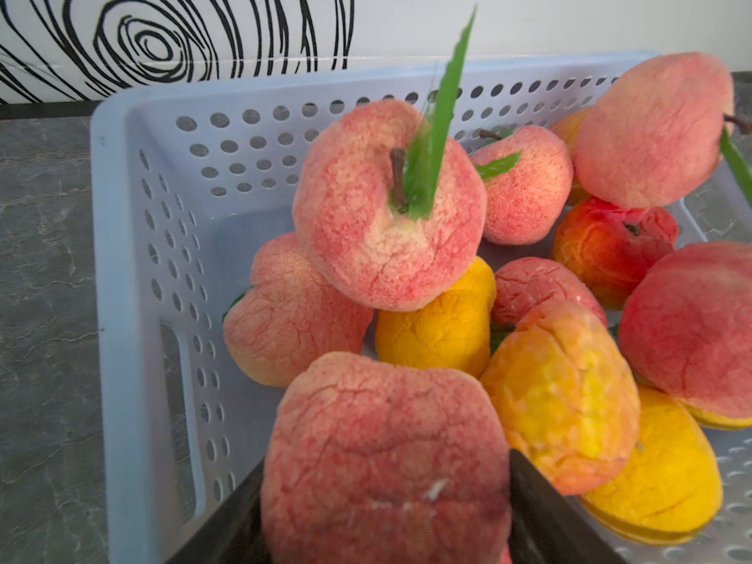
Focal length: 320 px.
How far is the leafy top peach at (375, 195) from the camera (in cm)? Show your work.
Physical size ≈ 6.8 cm
Edges: (317, 140), (461, 276)
Size in pixels = √((461 − 317)² + (276 − 140)²) = 198 px
Depth = focal length × physical size / size in pixels = 320 × 6.8 / 198 = 11.0 cm
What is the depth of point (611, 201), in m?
0.184
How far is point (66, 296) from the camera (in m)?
0.180
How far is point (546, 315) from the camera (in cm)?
12.7
